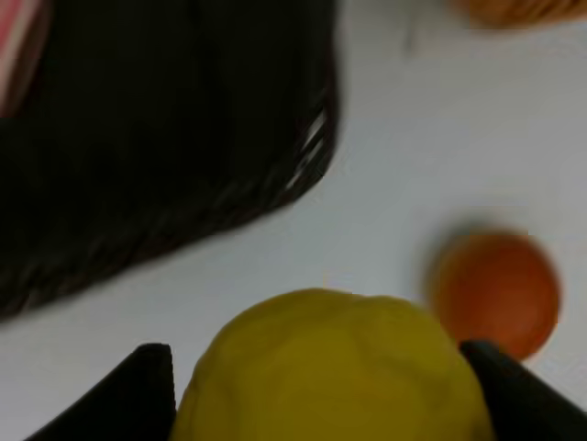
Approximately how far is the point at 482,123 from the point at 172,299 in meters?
0.181

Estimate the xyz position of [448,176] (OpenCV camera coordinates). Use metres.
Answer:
(0.081, -0.021, 0.290)

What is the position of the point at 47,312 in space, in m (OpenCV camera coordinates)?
(-0.113, 0.044, 0.259)

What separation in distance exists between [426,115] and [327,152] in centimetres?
5.5

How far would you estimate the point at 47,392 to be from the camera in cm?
25.9

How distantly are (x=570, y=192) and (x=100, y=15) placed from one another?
254 mm

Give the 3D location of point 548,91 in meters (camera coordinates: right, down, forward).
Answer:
(0.136, -0.067, 0.299)

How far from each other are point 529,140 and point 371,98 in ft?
0.293

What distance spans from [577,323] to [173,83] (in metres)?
0.247

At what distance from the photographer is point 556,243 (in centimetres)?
30.2

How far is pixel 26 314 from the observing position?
0.257m

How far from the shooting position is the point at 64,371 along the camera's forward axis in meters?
0.260

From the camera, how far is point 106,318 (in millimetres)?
263

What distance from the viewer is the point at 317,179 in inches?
10.97

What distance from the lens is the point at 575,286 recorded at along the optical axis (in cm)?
30.6

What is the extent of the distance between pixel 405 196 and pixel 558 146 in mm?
89

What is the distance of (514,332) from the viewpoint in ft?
0.852

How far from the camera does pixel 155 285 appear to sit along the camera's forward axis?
266mm
